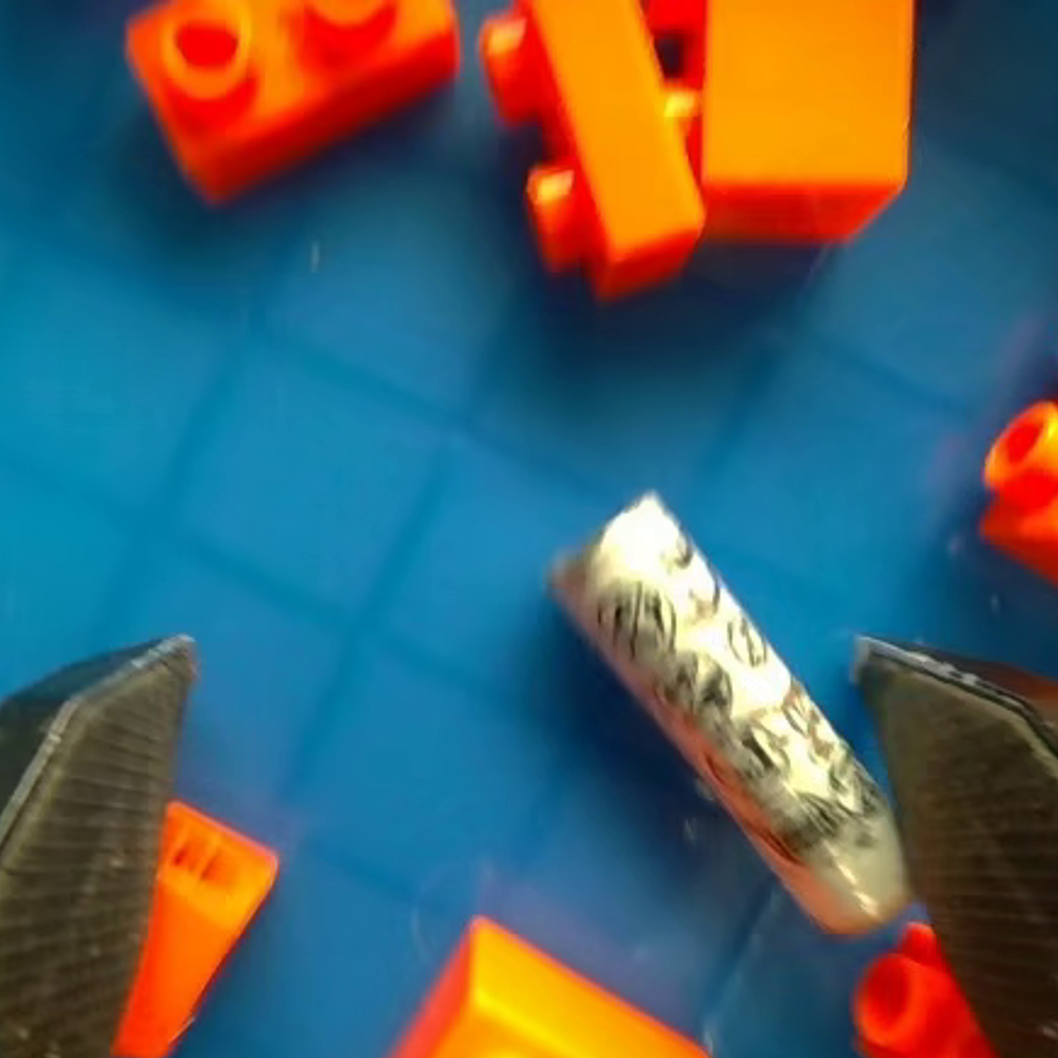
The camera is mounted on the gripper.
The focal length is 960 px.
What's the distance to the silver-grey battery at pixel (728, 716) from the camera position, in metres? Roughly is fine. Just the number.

0.10

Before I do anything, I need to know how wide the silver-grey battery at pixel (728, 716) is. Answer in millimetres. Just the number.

14

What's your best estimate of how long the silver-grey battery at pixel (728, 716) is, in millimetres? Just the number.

48

